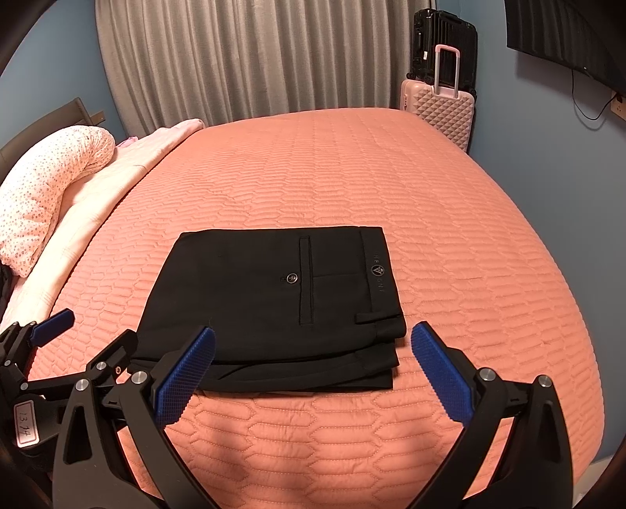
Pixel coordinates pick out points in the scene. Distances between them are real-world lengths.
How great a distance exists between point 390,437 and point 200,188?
2.379ft

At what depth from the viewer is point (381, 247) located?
40.8 centimetres

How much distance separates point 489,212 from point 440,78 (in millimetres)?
1282

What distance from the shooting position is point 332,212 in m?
0.492

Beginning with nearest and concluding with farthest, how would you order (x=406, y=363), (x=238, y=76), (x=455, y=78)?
(x=406, y=363)
(x=455, y=78)
(x=238, y=76)

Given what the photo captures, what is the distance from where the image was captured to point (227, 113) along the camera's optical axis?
1631 millimetres

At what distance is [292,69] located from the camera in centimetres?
140.6

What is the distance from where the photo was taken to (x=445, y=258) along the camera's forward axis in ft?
1.256

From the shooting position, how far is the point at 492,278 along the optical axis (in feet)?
1.121

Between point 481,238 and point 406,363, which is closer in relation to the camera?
point 406,363

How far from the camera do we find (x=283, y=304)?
0.346 m

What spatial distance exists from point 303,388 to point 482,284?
0.325 metres

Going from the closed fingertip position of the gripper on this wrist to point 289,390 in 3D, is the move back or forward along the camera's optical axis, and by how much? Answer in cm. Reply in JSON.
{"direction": "forward", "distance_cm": 13.3}

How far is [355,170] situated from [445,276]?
38.7cm

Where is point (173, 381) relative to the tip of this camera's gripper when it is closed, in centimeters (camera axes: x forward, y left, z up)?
(-5.8, 5.2, -1.0)

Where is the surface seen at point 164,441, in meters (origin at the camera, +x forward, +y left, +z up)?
(0.044, 0.041, -0.051)

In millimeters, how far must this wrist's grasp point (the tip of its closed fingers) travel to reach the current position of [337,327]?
194

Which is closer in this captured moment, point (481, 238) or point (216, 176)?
point (481, 238)

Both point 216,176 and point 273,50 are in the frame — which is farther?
point 273,50

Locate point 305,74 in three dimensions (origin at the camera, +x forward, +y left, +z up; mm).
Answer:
(1422, 47, 1334)

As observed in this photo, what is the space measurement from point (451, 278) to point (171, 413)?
400 mm

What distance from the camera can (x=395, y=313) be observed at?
304mm

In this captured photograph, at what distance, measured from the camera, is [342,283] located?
14.33 inches

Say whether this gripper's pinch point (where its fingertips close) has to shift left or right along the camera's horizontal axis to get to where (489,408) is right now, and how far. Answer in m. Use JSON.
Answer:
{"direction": "right", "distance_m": 0.056}

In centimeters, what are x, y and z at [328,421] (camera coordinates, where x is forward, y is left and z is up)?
(23.4, -1.9, -18.8)

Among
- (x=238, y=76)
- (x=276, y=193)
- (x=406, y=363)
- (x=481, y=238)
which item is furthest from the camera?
(x=238, y=76)

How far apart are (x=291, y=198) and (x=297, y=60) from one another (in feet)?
5.024
